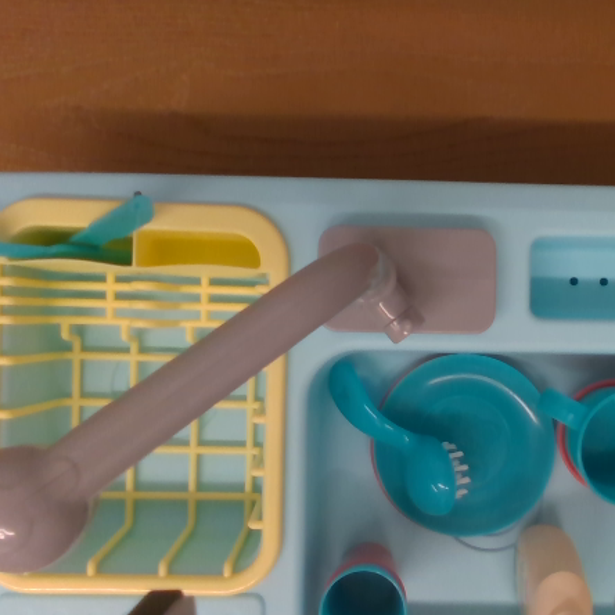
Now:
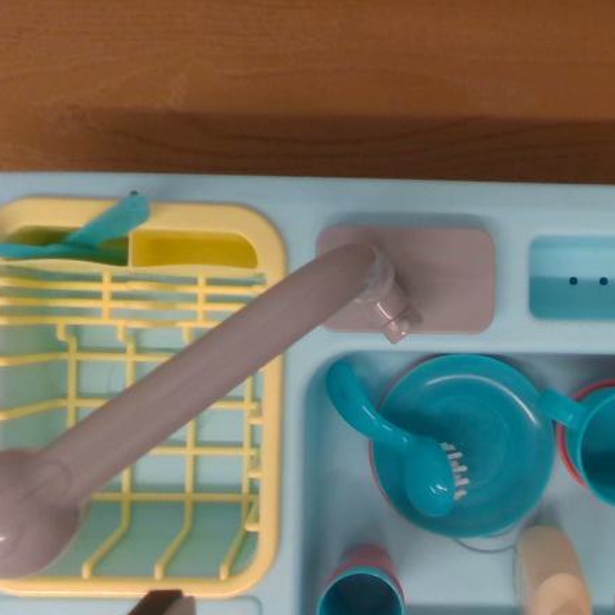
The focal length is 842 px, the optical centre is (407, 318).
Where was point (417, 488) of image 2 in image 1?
[419, 487]
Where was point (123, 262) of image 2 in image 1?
[127, 262]
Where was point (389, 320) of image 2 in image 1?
[392, 320]
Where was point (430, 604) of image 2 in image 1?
[431, 602]
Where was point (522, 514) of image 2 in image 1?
[523, 513]
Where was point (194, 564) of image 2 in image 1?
[198, 562]
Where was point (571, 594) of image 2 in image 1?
[571, 592]
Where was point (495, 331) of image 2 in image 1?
[496, 331]
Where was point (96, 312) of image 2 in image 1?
[100, 312]
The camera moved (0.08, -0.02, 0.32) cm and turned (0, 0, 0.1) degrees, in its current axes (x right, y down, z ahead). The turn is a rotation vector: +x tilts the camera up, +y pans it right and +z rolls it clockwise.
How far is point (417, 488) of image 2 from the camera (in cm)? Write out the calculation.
Match in image 1: (419, 487)
Lens distortion: small
Corrected for the turn = (419, 487) rotated by (0, 0, -0.1) degrees = (419, 487)
Disparity in x = 419 - 417 = 2 px, too small to triangulate
Depth ≈ 43.3 cm
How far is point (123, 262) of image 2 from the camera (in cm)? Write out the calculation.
Match in image 1: (127, 262)
Lens distortion: small
Corrected for the turn = (127, 262) rotated by (0, 0, -0.1) degrees = (127, 262)
Disparity in x = 127 - 123 = 4 px, too small to triangulate
Depth ≈ 40.8 cm
